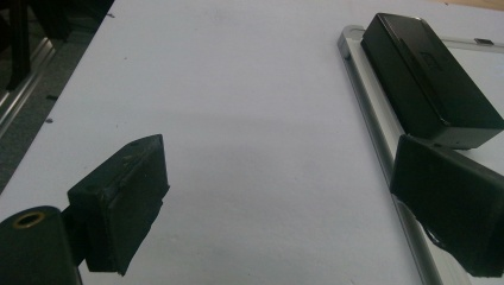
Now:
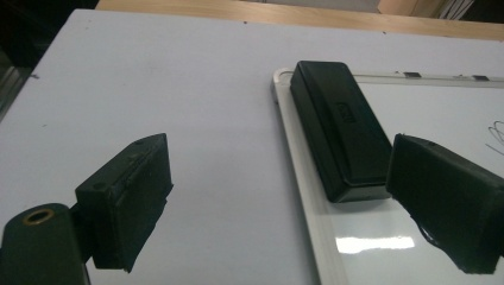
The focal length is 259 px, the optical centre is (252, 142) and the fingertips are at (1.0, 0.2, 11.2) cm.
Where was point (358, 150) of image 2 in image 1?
[451, 94]
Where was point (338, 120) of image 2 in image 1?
[424, 67]
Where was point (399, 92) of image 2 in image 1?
[473, 56]
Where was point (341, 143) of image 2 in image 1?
[432, 87]
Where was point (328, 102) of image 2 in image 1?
[412, 51]
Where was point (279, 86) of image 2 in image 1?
[351, 40]
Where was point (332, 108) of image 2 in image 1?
[417, 56]
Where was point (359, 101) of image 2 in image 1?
[444, 53]
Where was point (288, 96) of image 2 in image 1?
[360, 51]
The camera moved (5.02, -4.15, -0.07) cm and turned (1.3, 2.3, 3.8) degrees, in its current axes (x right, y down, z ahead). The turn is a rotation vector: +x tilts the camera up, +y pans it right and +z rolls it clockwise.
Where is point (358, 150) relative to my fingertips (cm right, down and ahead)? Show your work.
Same point in image 1: (451, 94)
Lens distortion: small
Without the rotation = (451, 94) rotated by (-1.3, -2.3, -3.8) degrees = (431, 89)
Disparity in x = 431 - 358 = 73 px
Pixels from centre = 431 - 252 = 179 px
Depth = (focal length * move right - pixels from centre * move ahead) / disparity = (259 * 5.02 - 179 * (-0.07)) / 73 = (1300.18 - (-12.53)) / 73 = 1312.71 / 73 = 18.0 cm
Right of the camera = (x - centre x) * depth / focal length = (358 - 252) * 18.0 / 259 = 7.4 cm
Down from the camera = (y - centre y) * depth / focal length = (150 - 142) * 18.0 / 259 = 0.6 cm
From the fingertips = (right, down, depth) - fingertips = (7.4, 0.6, 18.0) - (1.0, 0.2, 11.2) = (6.4, 0.4, 6.8) cm
If I closed now, would that point be between the fingertips? no
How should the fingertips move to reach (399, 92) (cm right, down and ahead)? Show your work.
Same point in image 1: (473, 56)
Lens distortion: small
Without the rotation = (473, 56) rotated by (-1.3, -2.3, -3.8) degrees = (448, 52)
Disparity in x = 448 - 399 = 49 px
Pixels from centre = 448 - 252 = 196 px
Depth = (focal length * move right - pixels from centre * move ahead) / disparity = (259 * 5.02 - 196 * (-0.07)) / 49 = (1300.18 - (-13.72)) / 49 = 1313.9 / 49 = 26.8 cm
Right of the camera ≈ 15.5 cm
Down from the camera ≈ -5.3 cm
From the fingertips = (right, down, depth) - fingertips = (15.5, -5.3, 26.8) - (1.0, 0.2, 11.2) = (14.5, -5.5, 15.6) cm
If I closed now, would that point be between the fingertips? no
